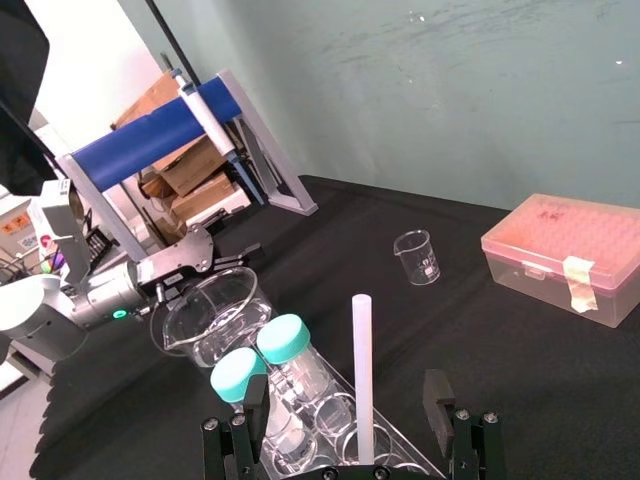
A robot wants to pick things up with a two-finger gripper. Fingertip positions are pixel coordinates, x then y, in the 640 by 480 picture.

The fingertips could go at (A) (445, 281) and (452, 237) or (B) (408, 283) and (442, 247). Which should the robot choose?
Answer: B

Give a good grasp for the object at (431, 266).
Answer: [[392, 271], [445, 252]]

